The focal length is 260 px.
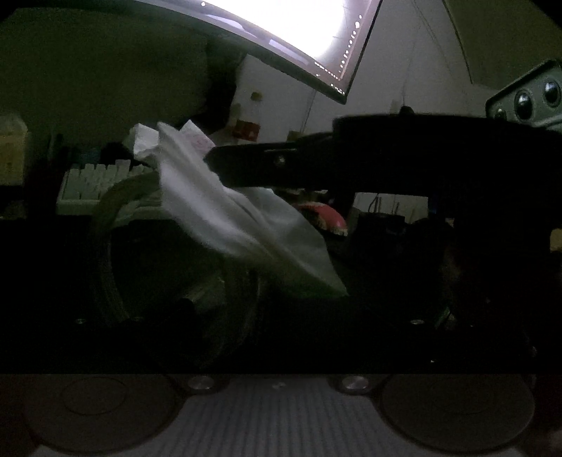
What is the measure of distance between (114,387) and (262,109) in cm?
72.7

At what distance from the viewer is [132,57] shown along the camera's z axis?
37.1cm

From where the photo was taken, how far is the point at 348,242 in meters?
0.421

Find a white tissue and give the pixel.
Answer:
[224,210]

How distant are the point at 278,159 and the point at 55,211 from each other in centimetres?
27.3

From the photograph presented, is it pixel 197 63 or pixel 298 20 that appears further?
pixel 197 63

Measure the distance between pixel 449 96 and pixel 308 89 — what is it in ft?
4.692

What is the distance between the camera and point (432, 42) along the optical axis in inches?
39.36

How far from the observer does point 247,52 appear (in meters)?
0.311

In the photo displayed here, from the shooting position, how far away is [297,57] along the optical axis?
1.175ft

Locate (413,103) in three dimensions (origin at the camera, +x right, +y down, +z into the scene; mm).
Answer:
(725, -739, 1123)

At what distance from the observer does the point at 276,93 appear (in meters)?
0.657

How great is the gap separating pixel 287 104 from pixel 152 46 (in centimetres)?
42.8

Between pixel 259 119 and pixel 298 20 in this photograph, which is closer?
pixel 298 20

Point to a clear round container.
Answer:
(116, 210)

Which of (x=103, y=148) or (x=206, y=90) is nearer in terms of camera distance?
(x=103, y=148)

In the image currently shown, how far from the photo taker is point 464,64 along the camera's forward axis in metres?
1.365

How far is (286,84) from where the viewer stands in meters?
0.658

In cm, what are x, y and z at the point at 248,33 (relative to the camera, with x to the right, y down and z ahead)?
(-4.3, -29.8, 28.6)
